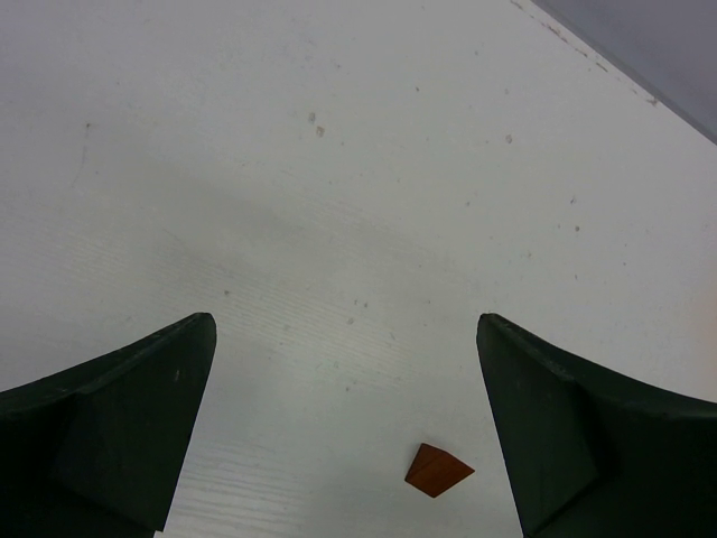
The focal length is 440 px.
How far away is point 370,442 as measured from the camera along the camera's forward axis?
0.983ft

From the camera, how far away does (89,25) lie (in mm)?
261

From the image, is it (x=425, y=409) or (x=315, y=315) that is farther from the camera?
(x=425, y=409)

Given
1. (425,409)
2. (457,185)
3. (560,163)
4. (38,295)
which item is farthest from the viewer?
(560,163)

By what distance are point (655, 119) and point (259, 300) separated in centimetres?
49.6

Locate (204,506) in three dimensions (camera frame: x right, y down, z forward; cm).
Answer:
(-9.4, 13.5, 25.1)

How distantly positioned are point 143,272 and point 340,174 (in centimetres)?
14.7

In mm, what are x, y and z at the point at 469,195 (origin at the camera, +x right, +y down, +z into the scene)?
(87, -64, 366)

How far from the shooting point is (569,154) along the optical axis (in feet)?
1.396

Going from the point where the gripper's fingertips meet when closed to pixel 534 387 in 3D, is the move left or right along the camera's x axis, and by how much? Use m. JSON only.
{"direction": "right", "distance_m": 0.048}

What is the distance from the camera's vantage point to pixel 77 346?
0.236 metres

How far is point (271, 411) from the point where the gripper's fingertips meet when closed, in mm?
150

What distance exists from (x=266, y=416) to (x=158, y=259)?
0.116 meters

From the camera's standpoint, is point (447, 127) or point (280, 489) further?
point (447, 127)

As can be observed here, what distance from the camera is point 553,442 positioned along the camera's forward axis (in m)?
0.093

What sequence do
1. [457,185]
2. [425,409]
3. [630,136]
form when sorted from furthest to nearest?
[630,136], [457,185], [425,409]

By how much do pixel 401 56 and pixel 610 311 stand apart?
305 mm

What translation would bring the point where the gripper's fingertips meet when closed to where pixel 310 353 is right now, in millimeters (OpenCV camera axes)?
(-28, 30, 142)

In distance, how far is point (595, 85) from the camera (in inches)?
18.02

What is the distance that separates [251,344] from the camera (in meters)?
0.275

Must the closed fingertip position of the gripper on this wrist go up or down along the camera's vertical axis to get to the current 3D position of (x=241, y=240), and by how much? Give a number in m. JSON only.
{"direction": "up", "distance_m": 0.045}

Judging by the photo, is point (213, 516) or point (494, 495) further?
point (494, 495)

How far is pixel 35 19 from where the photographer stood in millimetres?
250

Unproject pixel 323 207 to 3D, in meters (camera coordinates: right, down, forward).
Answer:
(-0.030, -0.045, 0.309)

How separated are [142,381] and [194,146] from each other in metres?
0.213

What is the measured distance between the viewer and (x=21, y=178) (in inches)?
9.29

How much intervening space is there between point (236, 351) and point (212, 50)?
0.200m
